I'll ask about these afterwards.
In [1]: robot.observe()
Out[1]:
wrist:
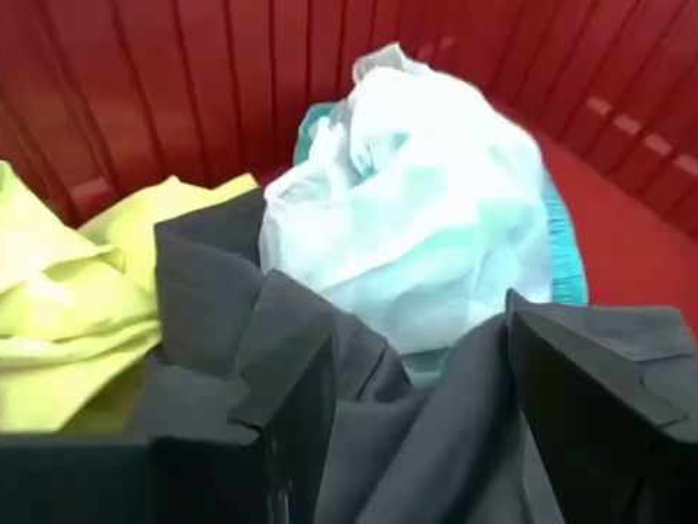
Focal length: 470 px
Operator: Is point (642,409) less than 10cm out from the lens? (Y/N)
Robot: Y.
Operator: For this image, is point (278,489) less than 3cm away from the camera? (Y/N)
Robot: N.
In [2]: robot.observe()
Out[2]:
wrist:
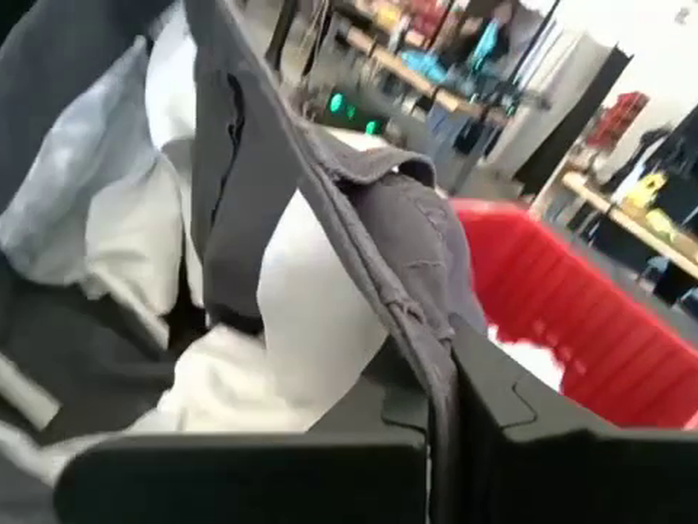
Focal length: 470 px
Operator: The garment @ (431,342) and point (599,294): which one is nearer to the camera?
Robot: The garment @ (431,342).
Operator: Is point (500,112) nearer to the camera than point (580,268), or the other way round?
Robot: Point (580,268).
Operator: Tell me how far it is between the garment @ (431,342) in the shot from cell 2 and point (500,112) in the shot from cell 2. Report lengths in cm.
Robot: ~350.4cm.
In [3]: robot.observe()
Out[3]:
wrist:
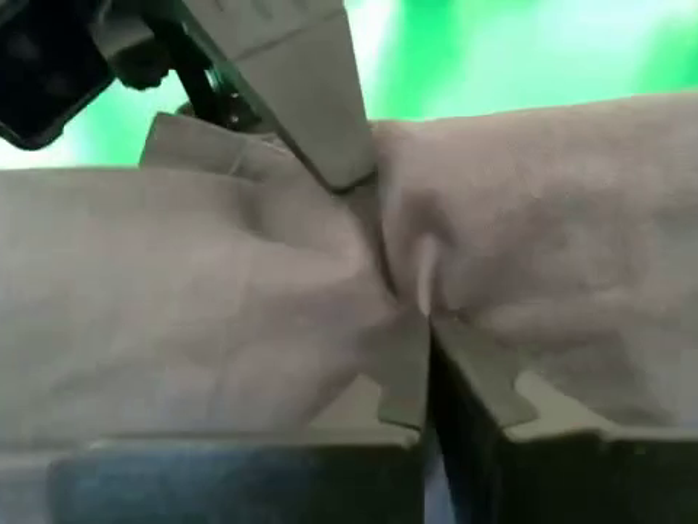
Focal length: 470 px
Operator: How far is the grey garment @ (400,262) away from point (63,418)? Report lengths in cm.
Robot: ~8.8cm.
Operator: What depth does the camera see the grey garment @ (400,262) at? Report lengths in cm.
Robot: ~11.3cm.
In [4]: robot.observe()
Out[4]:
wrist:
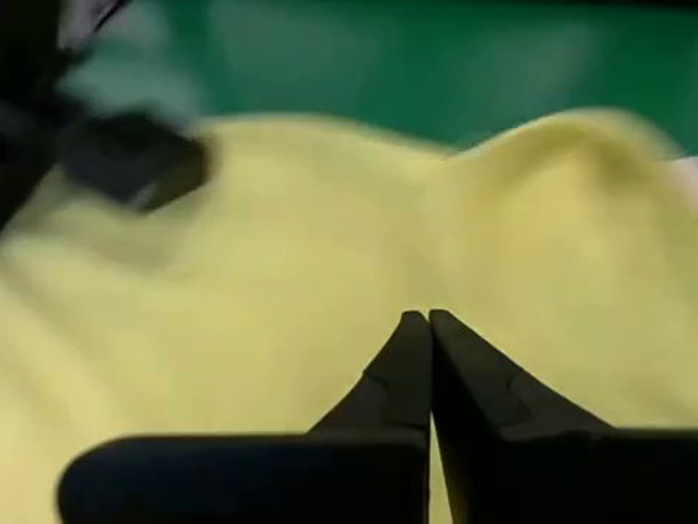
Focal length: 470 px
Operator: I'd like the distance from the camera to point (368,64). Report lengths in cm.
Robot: ~28.9cm.
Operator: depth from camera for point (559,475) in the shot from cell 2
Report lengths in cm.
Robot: ~4.2cm.
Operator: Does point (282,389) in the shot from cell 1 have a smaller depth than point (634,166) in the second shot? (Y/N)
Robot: Y.
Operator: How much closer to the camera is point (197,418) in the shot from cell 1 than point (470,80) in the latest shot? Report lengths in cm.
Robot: 20.4cm.
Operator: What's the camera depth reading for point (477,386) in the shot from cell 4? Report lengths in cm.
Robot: ~6.9cm.
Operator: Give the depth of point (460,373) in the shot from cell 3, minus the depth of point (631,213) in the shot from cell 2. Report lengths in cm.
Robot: -256.0cm.
